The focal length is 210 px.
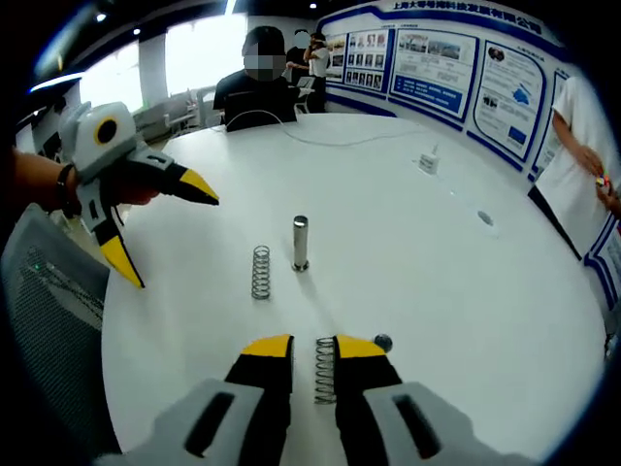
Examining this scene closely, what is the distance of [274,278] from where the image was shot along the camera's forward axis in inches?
7.31

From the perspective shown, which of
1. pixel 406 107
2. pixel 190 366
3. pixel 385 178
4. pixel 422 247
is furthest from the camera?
pixel 406 107

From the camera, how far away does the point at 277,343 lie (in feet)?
0.283

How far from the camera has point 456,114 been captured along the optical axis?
1444mm

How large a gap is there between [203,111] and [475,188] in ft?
4.657

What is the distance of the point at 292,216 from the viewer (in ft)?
0.811

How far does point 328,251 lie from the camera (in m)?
0.212

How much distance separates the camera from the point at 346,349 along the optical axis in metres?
0.087

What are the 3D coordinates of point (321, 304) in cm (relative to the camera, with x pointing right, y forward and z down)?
(0.7, 17.0, 5.6)

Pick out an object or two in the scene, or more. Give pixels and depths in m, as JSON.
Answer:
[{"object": "pin", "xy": [383, 342], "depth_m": 0.096}, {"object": "spring", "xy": [326, 370], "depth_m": 0.130}]

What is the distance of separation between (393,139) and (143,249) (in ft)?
2.129

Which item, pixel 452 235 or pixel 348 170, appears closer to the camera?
pixel 452 235

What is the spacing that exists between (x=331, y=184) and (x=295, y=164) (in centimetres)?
9.0

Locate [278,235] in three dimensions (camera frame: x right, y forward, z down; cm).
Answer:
(-3.9, 22.4, -0.4)

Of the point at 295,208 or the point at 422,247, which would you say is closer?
the point at 422,247

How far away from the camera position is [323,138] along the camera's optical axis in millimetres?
466

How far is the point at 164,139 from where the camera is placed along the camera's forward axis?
2.912 m

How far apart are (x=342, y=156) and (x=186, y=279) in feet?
1.144
